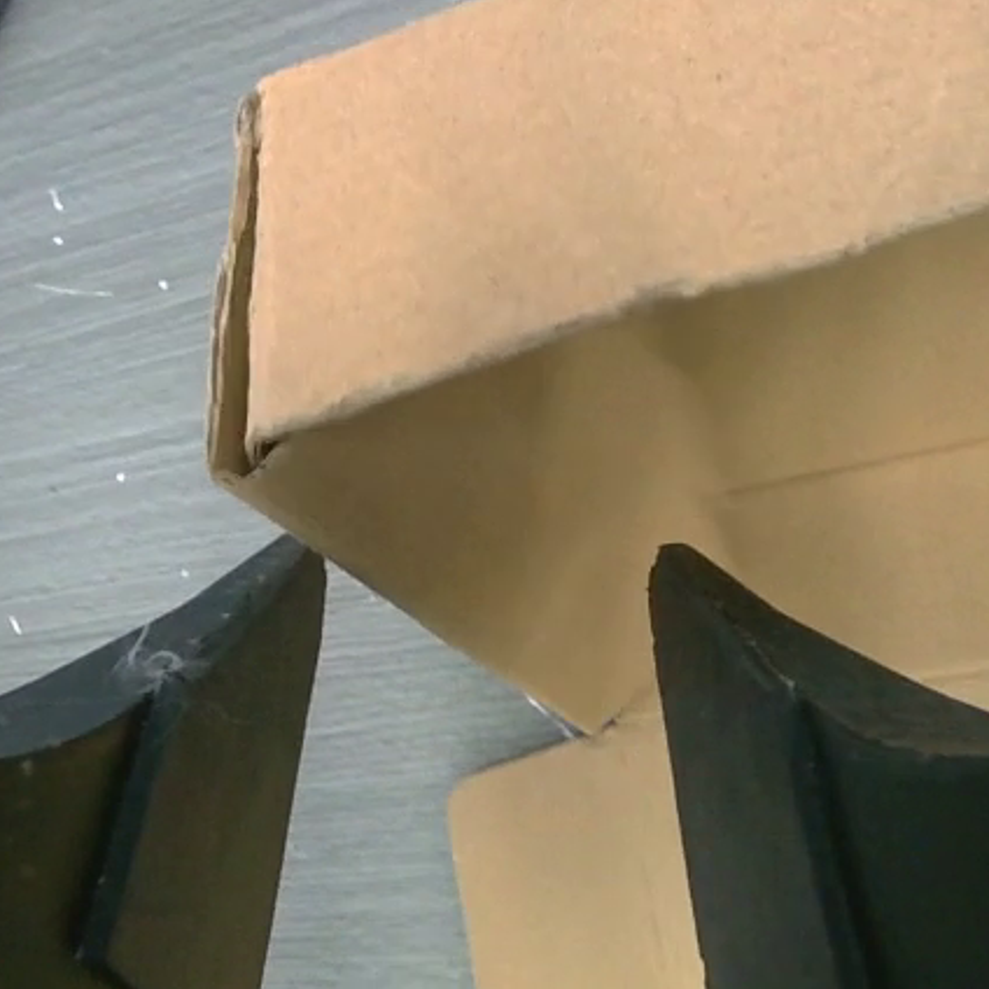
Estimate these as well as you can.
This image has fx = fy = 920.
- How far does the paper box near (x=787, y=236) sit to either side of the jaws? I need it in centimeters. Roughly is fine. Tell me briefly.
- About 3 cm right, I think.
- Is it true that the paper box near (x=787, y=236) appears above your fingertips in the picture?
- Yes.
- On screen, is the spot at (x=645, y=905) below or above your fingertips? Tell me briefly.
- The spot at (x=645, y=905) appears below the fingertips in the image.
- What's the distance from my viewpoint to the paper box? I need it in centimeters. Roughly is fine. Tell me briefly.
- 9 cm, roughly.
